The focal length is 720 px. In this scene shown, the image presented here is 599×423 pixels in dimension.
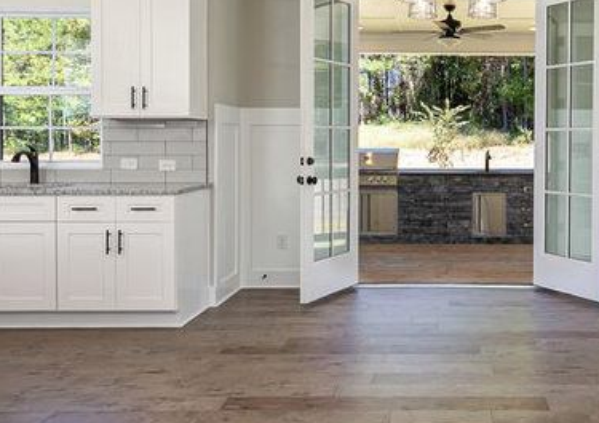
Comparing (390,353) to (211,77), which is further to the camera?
(211,77)

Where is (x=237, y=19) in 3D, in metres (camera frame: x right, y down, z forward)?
(-0.45, -1.45, 5.52)

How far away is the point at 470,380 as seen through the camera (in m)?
3.50

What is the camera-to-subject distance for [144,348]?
14.4 ft

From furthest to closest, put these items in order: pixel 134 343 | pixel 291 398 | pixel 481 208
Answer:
pixel 481 208 > pixel 134 343 > pixel 291 398

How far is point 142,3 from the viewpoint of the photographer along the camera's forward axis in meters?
4.82

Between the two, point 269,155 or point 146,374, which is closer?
point 146,374

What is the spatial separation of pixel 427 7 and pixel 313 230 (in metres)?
2.79

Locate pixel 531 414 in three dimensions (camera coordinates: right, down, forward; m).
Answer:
(0.99, 0.87, 3.05)

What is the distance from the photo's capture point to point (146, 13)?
4.82m

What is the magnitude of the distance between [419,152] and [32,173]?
17.7ft

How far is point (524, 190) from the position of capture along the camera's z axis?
7.74 meters

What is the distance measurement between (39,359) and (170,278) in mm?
826

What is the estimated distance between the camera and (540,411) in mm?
3080

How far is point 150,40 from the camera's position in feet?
15.9

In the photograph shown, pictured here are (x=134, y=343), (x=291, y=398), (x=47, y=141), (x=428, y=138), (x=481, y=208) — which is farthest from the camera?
(x=428, y=138)

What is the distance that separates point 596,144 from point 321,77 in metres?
2.01

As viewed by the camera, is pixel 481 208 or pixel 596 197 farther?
pixel 481 208

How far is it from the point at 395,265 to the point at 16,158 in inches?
124

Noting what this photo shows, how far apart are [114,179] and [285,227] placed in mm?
1275

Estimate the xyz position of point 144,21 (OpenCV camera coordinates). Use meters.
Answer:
(-0.97, -1.23, 4.83)

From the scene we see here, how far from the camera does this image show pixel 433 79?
9484 millimetres

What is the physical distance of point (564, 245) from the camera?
5.18m
